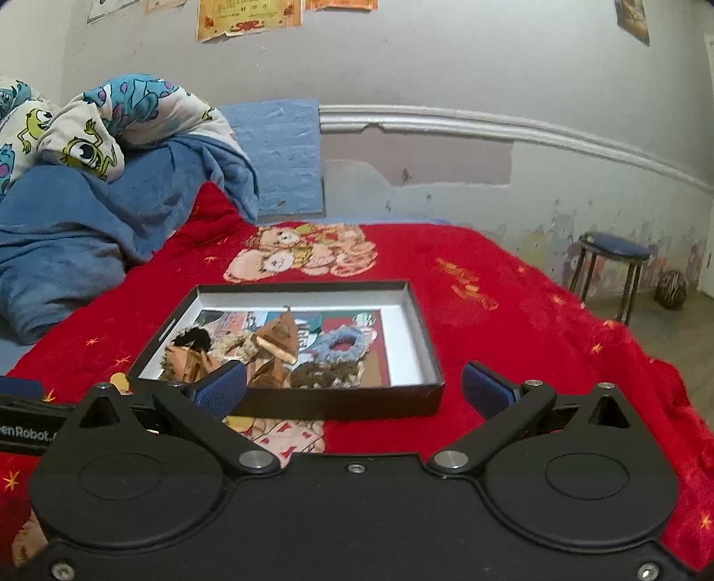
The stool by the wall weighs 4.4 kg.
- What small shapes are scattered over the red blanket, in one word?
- Stars
- Is the point at 401,457 at less than 100 millimeters from the camera?
- Yes.
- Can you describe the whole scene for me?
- A shallow, dark-edged box holding scrunchies and other small items sits on a bed with a red blanket. Blue and white bedding is piled up on the left, and a stool stands near a worn wall on the right. Black gripper parts fill the bottom of the view.
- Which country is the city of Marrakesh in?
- Morocco
- how far away is the scuffed grey wall at 446,67 from the camera in this shot
No need to be exact.
- Roughly 980 millimeters.
- Looking at this photo, what's the depth of the point at 303,90? No need to be exact.
- Roughly 978 millimeters.
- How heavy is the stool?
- 4.4 kg
- What's the z-distance of the little blue-topped stool at 614,250 from the camera? No need to be exact.
- Roughly 872 millimeters.
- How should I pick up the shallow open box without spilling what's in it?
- Hold it by opposite sides and keep it level as you lift.
